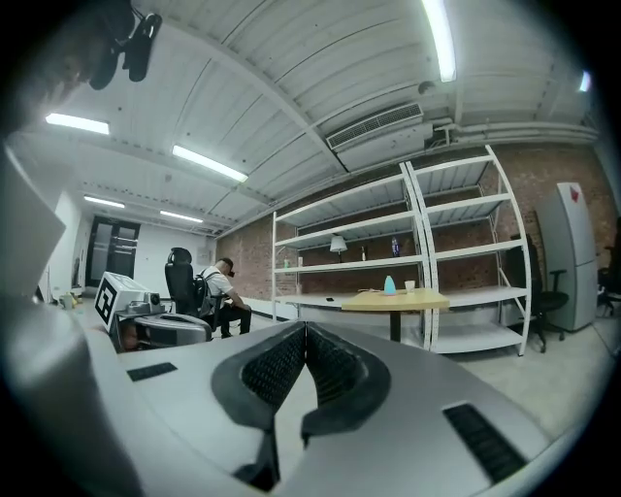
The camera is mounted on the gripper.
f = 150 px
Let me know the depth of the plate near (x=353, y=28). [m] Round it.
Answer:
I can't answer that: there isn't a plate in the photo.
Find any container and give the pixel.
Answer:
(x=389, y=284)
